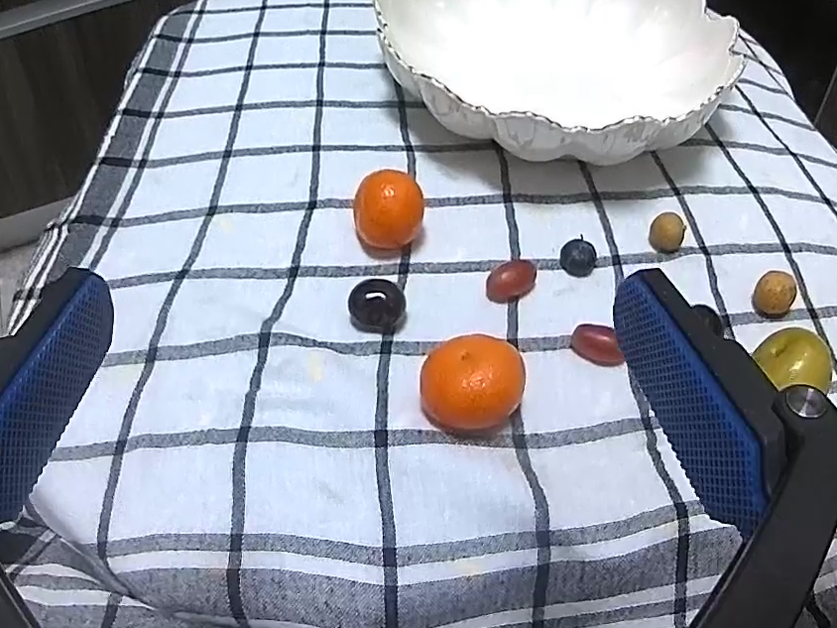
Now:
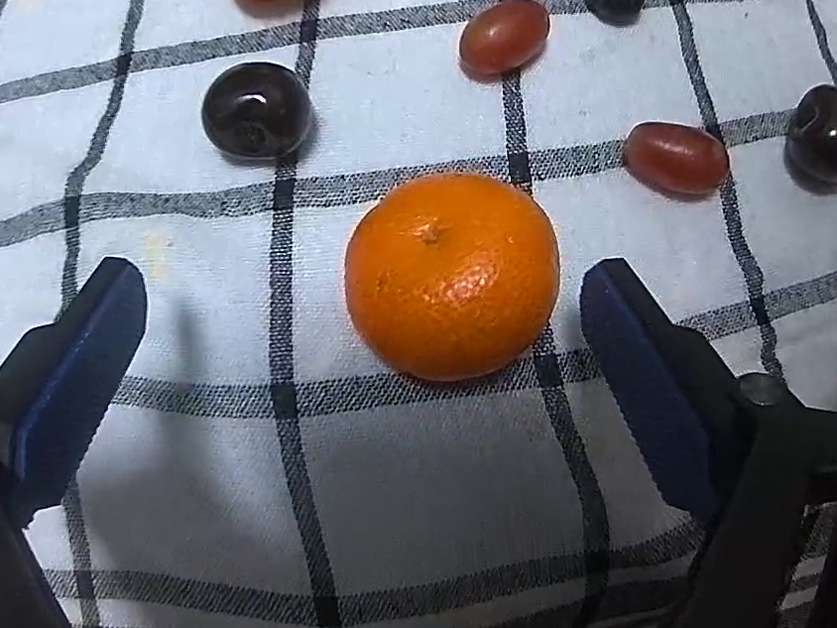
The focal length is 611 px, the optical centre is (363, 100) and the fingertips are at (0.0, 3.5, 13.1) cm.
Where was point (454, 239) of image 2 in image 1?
[476, 357]
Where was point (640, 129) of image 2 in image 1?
[580, 327]
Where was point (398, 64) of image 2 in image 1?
[452, 290]
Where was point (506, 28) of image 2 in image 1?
[512, 275]
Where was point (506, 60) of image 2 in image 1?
[510, 291]
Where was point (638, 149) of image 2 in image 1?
[578, 337]
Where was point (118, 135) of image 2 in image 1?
[291, 307]
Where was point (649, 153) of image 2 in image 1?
[584, 339]
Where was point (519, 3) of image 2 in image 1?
[521, 262]
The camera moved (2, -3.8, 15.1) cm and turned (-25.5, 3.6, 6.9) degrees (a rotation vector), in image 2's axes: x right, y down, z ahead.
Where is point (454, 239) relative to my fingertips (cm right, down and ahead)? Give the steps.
In image 1: (476, 357)
Lens distortion: too large to triangulate
Estimated depth: about 11.7 cm
Right of the camera = (x - centre x) * depth / focal length = (454 - 363) * 11.7 / 611 = 1.7 cm
Down from the camera = (y - centre y) * depth / focal length = (239 - 100) * 11.7 / 611 = 2.7 cm
From the fingertips = (right, down, depth) - fingertips = (1.7, 2.7, 11.7) - (0.0, 3.5, 13.1) = (1.7, -0.8, -1.4) cm
Between the fingers? maybe
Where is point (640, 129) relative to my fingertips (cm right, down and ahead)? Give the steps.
In image 1: (580, 327)
Lens distortion: too large to triangulate
Estimated depth: about 15.3 cm
Right of the camera: about 7.5 cm
Down from the camera: about 0.8 cm
From the fingertips = (right, down, depth) - fingertips = (7.5, 0.8, 15.3) - (0.0, 3.5, 13.1) = (7.5, -2.7, 2.2) cm
Between the fingers? no
